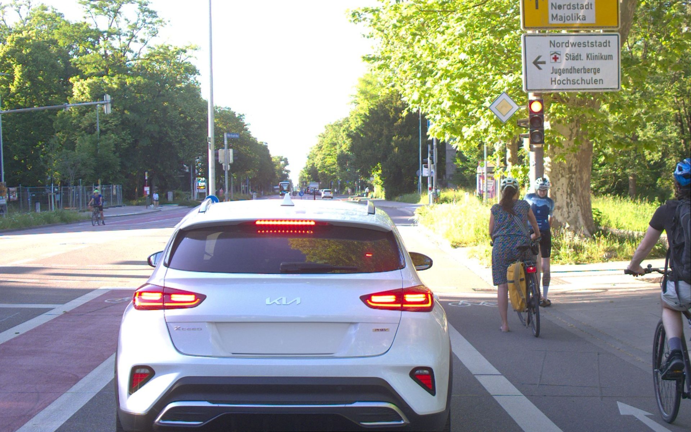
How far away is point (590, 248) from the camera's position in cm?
2495

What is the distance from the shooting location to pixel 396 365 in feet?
20.2

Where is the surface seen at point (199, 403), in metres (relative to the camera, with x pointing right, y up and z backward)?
(-0.72, -0.95, -6.15)

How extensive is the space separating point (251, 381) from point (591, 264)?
18699 mm

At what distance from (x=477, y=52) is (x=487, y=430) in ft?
52.8

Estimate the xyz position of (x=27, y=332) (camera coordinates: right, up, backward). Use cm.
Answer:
(-341, -130, -1333)

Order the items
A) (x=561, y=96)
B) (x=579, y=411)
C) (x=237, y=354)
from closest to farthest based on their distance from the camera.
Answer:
(x=237, y=354)
(x=579, y=411)
(x=561, y=96)

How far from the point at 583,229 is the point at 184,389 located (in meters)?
20.1

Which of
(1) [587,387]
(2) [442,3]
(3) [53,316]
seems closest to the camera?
(1) [587,387]

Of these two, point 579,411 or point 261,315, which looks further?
point 579,411

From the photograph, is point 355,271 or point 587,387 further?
point 587,387

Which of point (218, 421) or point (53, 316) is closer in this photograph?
point (218, 421)

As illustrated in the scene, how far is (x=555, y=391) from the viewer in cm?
978

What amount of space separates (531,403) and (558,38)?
13.9m

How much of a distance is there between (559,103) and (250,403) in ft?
62.3

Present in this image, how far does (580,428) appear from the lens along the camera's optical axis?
27.1 feet

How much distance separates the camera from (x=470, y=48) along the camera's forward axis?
23.4m

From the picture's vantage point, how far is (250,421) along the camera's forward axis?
19.7 ft

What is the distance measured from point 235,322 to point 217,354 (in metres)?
0.18

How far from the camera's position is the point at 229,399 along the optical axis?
19.3 ft

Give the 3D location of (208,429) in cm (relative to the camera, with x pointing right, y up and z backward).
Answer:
(-67, -107, -610)

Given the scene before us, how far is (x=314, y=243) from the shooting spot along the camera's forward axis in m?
6.45

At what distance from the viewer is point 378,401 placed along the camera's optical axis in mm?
6076
